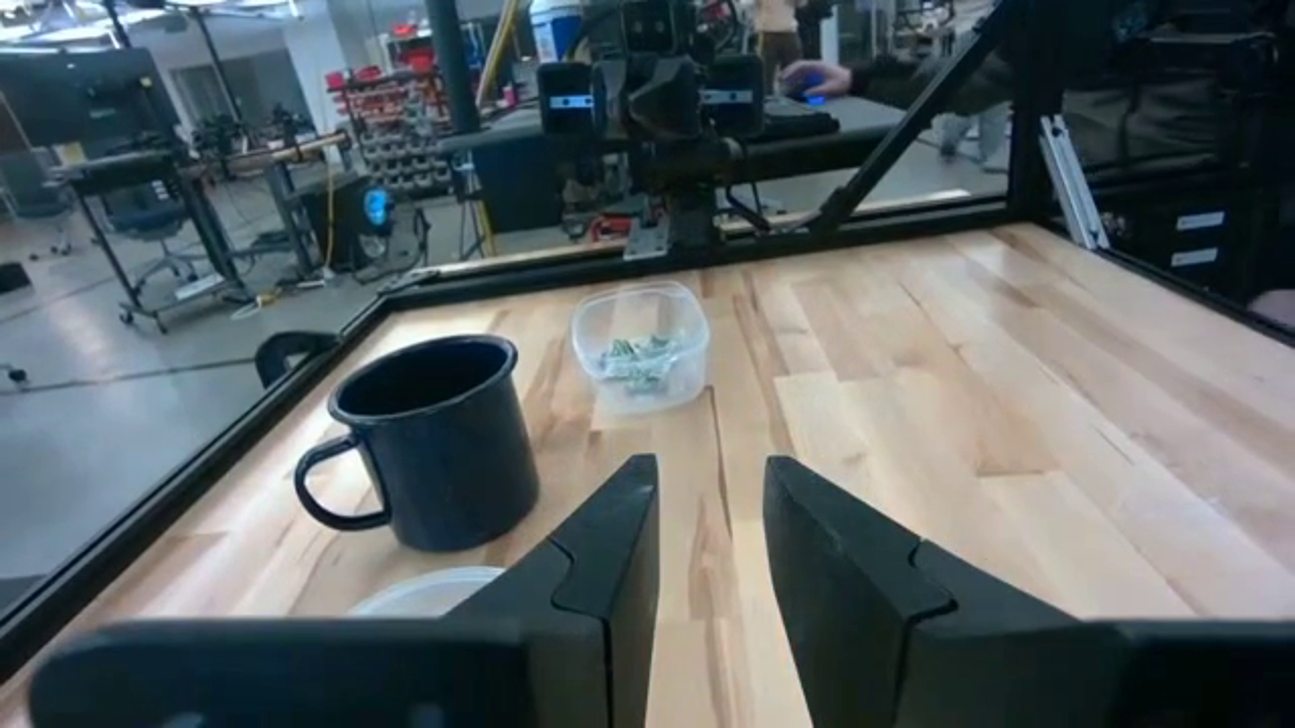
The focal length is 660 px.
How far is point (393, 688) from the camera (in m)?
0.036
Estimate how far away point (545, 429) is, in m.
0.374
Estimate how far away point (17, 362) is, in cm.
273.8
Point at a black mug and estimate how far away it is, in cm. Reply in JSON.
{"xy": [466, 437], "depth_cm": 27.9}
